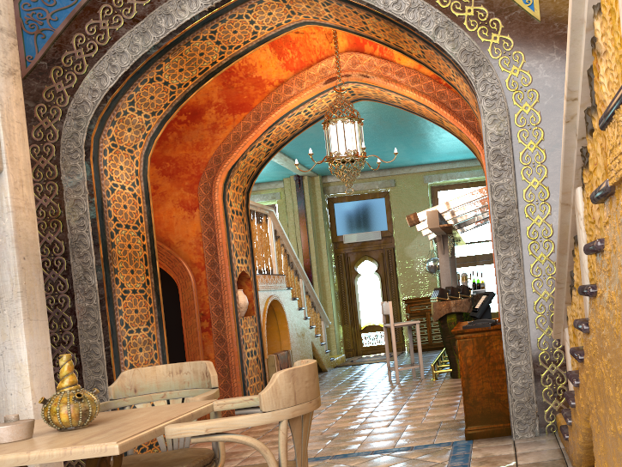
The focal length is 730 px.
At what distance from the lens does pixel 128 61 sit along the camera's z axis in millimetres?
7339

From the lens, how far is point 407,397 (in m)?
9.91

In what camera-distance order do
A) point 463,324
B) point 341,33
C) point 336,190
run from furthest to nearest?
point 336,190
point 341,33
point 463,324

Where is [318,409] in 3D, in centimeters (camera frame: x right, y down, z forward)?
(13, 237, 996)

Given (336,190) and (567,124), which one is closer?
(567,124)

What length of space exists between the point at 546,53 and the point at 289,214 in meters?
11.9

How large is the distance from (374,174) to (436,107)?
805 centimetres

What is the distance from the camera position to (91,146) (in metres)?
7.48

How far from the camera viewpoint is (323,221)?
1787cm

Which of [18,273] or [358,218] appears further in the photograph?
[358,218]

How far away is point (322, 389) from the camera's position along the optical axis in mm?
12254

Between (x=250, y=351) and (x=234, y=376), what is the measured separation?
2.26ft

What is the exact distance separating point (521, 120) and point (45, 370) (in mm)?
4214

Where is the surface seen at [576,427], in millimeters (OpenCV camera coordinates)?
(1729, 1272, 4502)

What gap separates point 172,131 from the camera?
35.3 ft

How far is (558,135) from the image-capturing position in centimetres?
645

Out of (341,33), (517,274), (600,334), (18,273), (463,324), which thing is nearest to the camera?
(600,334)

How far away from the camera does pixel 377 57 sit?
10019mm

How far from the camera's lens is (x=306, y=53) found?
402 inches

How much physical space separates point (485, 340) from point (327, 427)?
266 cm

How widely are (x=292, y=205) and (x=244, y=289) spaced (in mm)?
6923

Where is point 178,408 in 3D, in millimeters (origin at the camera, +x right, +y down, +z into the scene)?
(-620, 866, 3817)

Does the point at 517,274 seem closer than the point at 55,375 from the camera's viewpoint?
Yes
